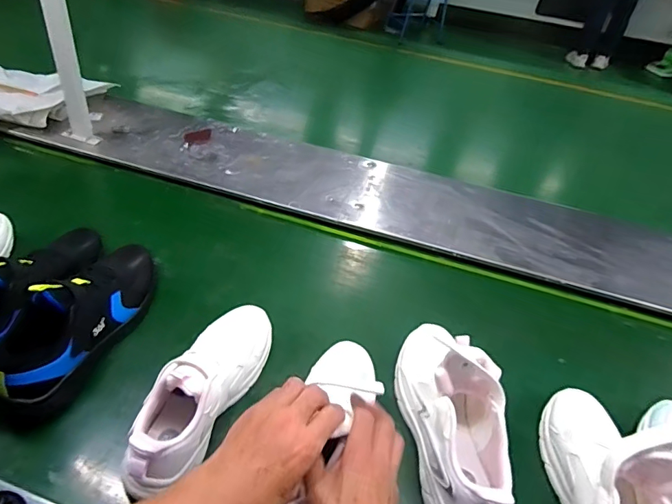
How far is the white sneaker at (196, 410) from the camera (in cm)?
56.2
